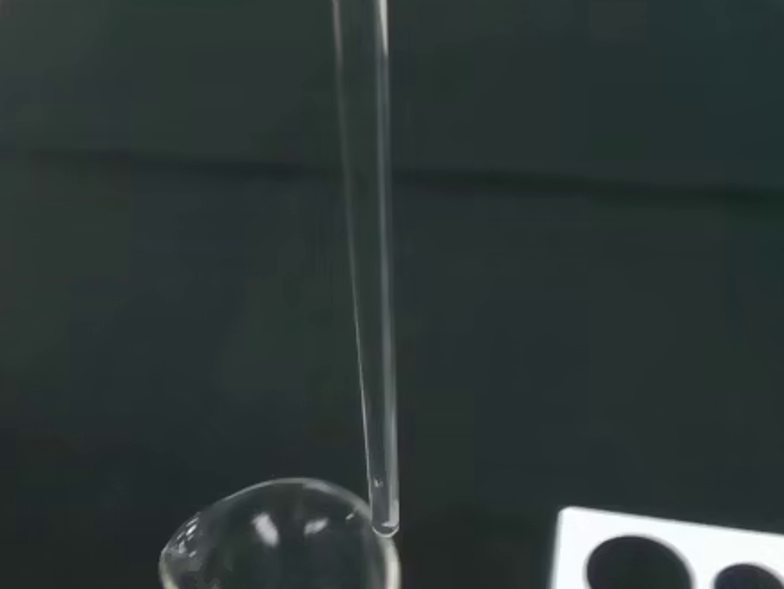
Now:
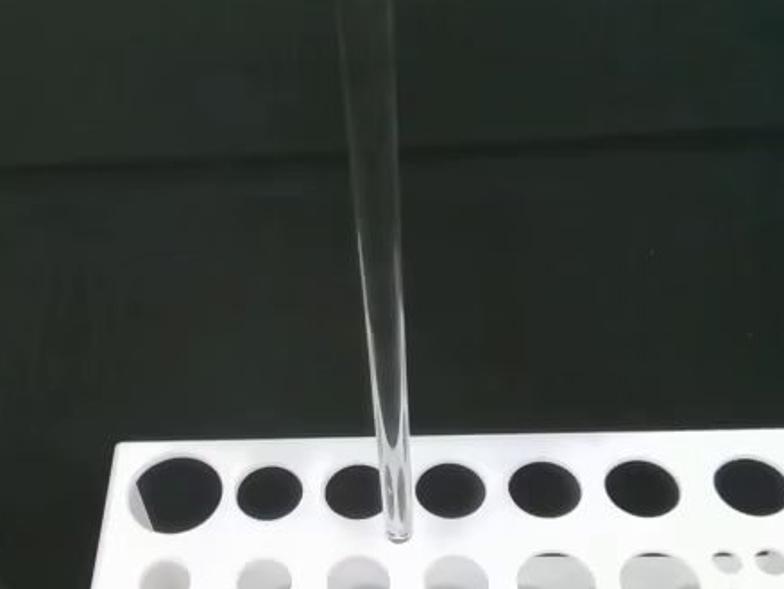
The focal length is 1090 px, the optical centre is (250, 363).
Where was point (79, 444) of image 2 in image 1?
[443, 480]
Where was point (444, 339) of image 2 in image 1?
out of view
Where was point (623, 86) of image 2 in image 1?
out of view
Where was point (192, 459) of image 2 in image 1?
[650, 540]
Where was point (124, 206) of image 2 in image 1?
[484, 224]
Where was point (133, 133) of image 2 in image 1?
[492, 144]
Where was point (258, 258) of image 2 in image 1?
[640, 300]
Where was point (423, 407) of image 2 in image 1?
out of view
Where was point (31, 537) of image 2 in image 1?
hidden
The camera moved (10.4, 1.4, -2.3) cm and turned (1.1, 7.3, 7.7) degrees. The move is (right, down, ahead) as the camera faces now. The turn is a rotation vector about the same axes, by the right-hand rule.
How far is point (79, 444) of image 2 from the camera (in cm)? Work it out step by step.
In image 1: (443, 480)
Lens distortion: small
Corrected for the turn = (443, 480) rotated by (-1.1, -7.3, -7.7) degrees = (318, 482)
Parallax in x = 318 - 79 = 239 px
Pixels from centre = 318 - 250 = 68 px
Depth = (focal length * move right - pixels from centre * move ahead) / parallax = (1090 * 10.4 - 68 * (-2.3)) / 239 = (11336 - (-156.4)) / 239 = 11492.4 / 239 = 48.1 cm
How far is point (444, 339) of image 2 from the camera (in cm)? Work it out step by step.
In image 1: out of view, so can't triangulate
Depth ≈ 49.7 cm
